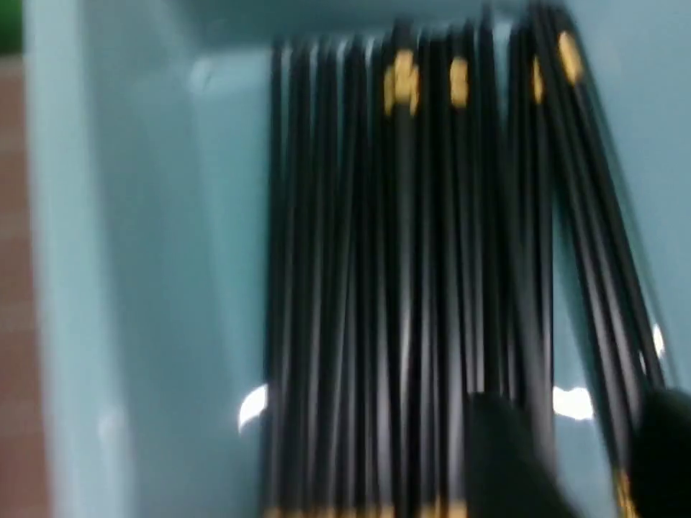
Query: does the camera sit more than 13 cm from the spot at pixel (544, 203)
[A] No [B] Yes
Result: [B]
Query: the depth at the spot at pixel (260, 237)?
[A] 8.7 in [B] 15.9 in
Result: [A]
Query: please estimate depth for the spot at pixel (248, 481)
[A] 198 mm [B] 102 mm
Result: [A]
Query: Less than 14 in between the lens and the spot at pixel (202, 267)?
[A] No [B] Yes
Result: [B]
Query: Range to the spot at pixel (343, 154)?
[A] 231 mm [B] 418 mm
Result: [A]
